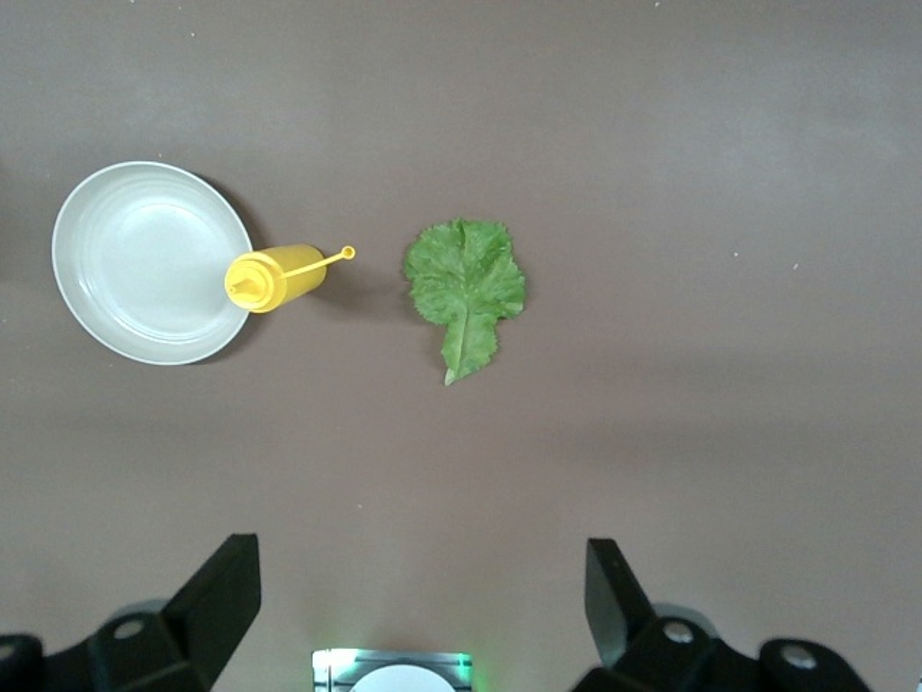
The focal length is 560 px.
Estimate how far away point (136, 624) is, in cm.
10.7
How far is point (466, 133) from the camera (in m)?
0.538
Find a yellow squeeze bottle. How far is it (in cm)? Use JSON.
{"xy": [270, 277], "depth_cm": 42.1}
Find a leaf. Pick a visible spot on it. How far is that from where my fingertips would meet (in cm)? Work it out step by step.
Where the fingertips would meet: at (427, 551), depth: about 16.4 cm
Leaf: at (466, 277), depth: about 55.6 cm
Forward = object depth - fingertip depth = 55.6 - 16.4 = 39.2 cm
Right of the fingertips: about 1.2 cm
Down from the fingertips: about -13.0 cm
Distance = sqrt(forward^2 + right^2 + down^2) = sqrt(39.2^2 + 1.2^2 + (-13.0)^2) = 41.3 cm
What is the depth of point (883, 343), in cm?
58.9
